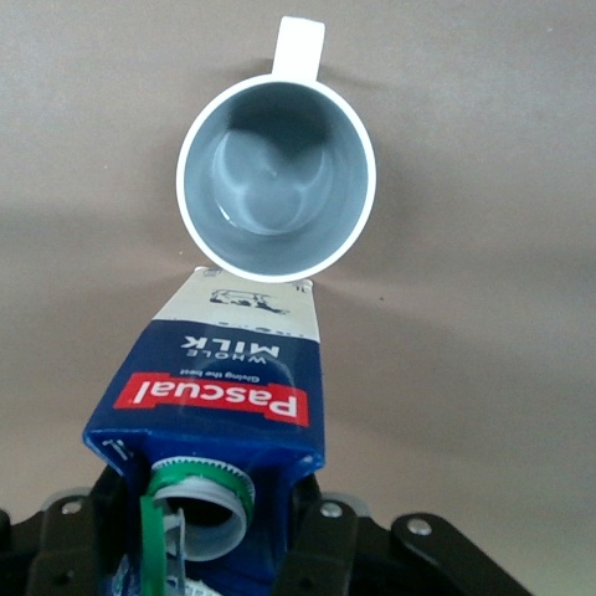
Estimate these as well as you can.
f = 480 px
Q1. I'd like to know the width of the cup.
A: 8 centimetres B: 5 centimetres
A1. A: 8 centimetres

